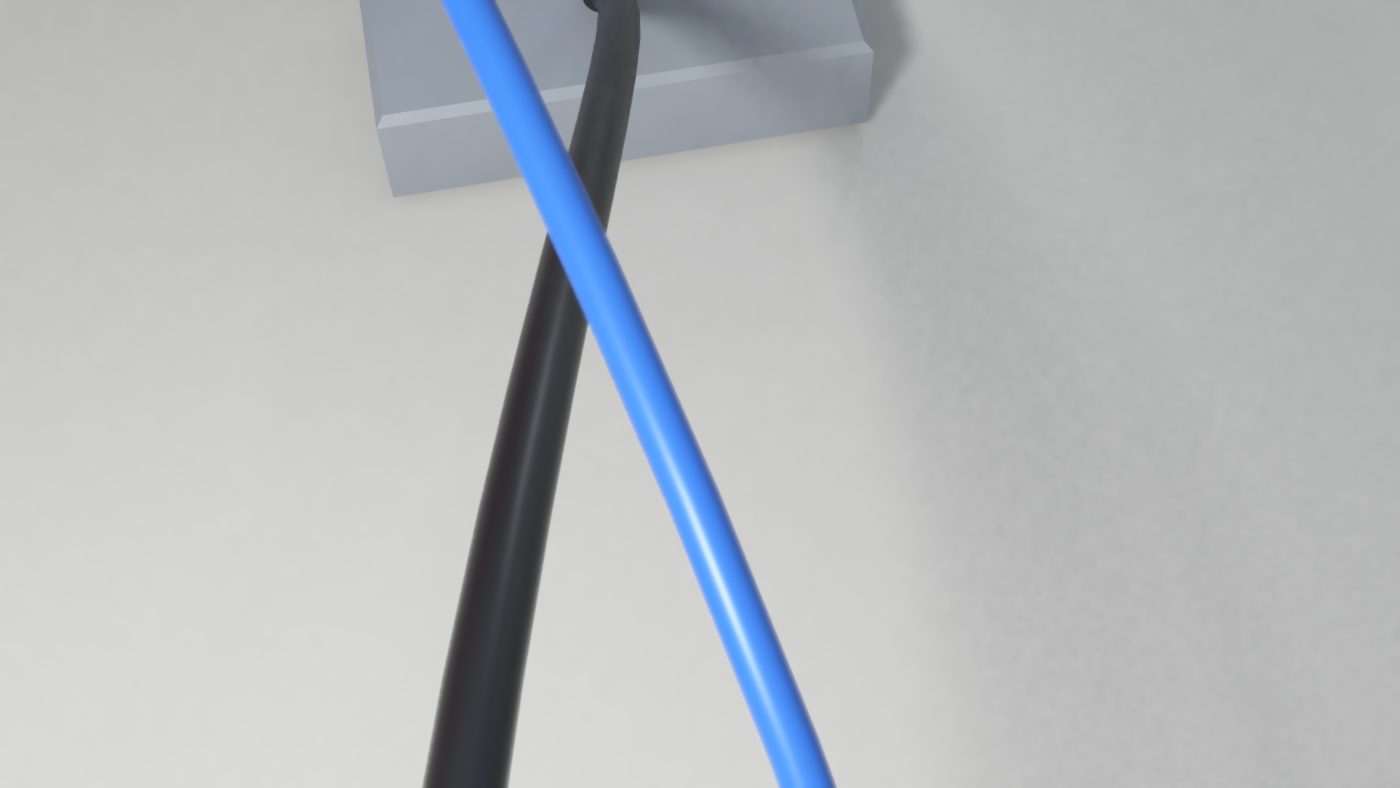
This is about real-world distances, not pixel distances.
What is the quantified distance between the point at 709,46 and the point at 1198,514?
0.152 metres

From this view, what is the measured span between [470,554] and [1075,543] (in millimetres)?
221

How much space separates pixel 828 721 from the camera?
0.395 meters

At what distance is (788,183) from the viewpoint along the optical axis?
1.526 ft

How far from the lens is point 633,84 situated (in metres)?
0.345

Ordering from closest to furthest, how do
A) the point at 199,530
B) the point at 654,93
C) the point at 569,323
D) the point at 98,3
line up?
the point at 569,323 < the point at 199,530 < the point at 654,93 < the point at 98,3

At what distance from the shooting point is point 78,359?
17.41 inches

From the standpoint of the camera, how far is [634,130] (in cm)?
45.8

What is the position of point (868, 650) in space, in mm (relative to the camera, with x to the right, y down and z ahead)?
(35, 53, 403)

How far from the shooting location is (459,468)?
16.79 inches

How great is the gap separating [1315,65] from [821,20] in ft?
0.418

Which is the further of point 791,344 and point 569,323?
point 791,344

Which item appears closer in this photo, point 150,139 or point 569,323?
point 569,323

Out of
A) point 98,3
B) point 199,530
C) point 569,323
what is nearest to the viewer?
point 569,323

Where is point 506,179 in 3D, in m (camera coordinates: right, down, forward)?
(-0.046, -0.051, 0.464)

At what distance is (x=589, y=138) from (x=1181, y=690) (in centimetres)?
17.8

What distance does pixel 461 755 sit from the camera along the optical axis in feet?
0.645

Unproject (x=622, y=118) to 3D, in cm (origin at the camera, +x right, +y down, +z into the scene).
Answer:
(-1.3, -4.5, 32.2)

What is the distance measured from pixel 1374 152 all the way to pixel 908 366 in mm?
129

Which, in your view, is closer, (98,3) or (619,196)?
(619,196)

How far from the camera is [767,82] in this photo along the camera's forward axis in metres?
0.452

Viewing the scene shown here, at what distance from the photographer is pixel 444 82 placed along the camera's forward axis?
1.457 ft

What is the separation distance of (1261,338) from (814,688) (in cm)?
13.3
